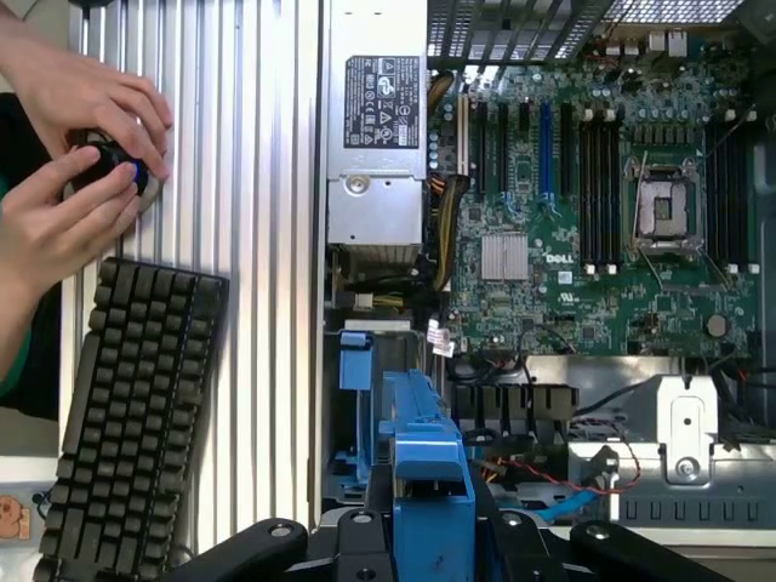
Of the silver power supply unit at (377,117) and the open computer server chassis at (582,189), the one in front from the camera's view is the silver power supply unit.
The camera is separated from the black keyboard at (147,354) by four hundred forty-four millimetres.
